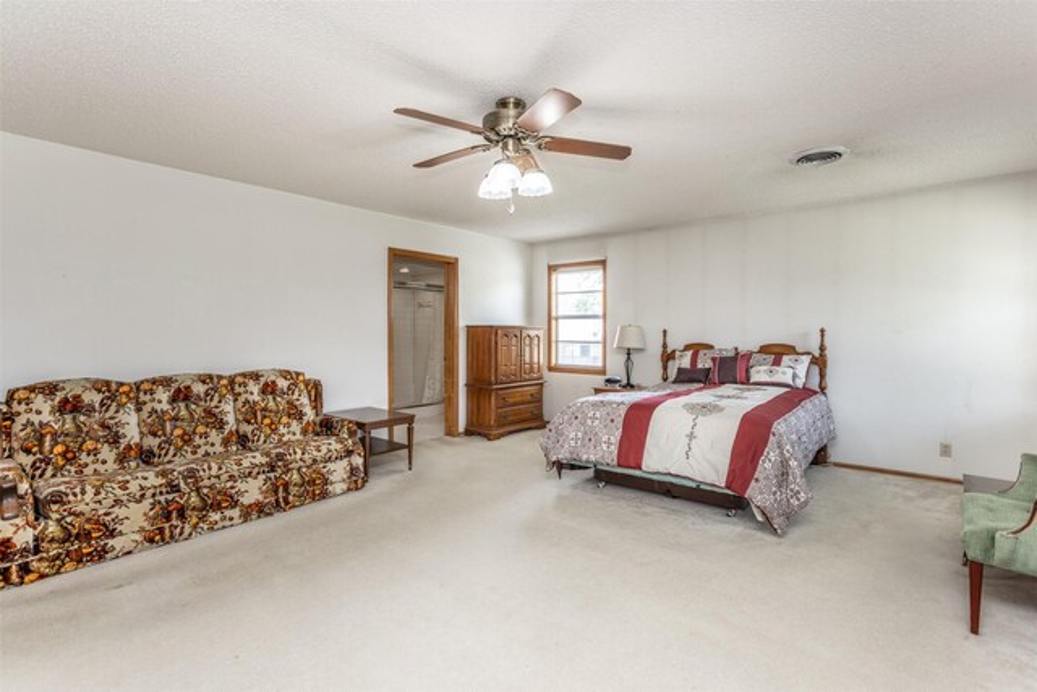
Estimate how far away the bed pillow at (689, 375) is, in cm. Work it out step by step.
Endpoints: (674, 375), (709, 375)
True size ≈ 36.3 cm
Apparent size = 709 − 674 = 35 px
Focal length ≈ 510 px
Depth = focal length × true size / apparent size = 510 × 36.3 / 35 = 528.9 cm
